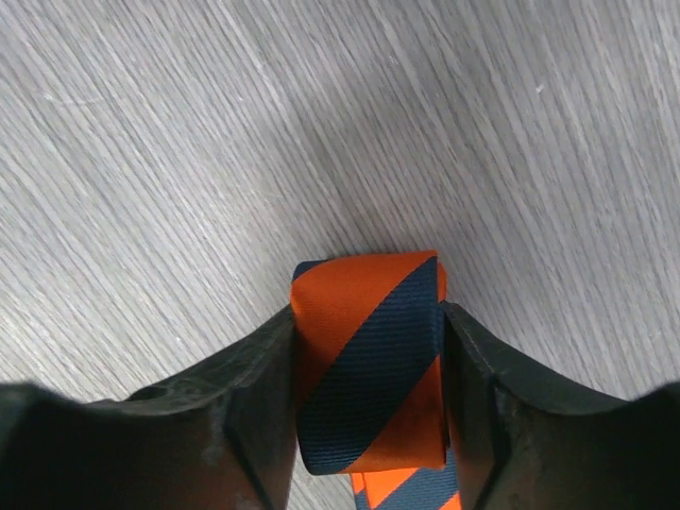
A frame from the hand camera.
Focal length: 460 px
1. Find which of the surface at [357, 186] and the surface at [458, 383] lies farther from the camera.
the surface at [357, 186]
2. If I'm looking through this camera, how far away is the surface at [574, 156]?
about 132 mm
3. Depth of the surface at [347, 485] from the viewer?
about 178 mm
